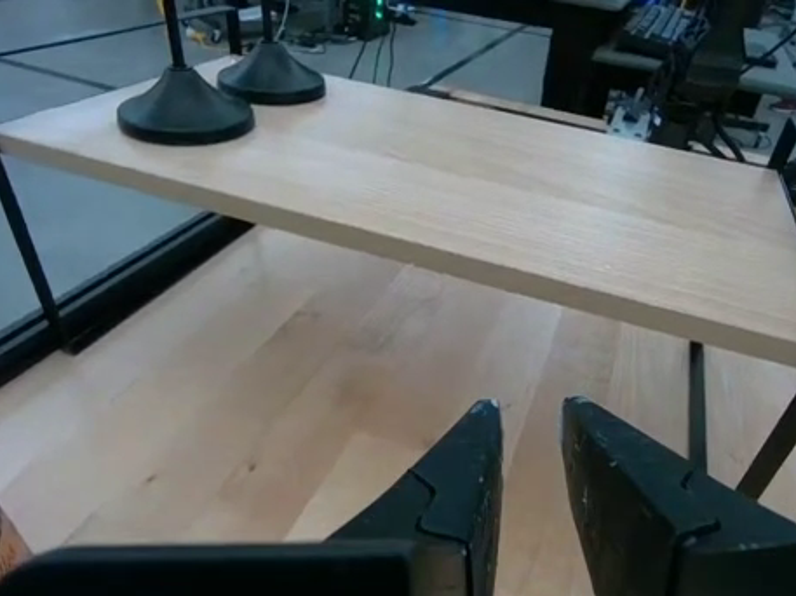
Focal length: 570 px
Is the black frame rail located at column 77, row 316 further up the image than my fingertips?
yes

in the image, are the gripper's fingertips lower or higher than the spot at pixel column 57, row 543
higher

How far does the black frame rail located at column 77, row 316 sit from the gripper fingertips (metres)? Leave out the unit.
0.380

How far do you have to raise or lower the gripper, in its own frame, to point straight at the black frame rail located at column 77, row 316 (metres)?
down by 0.070

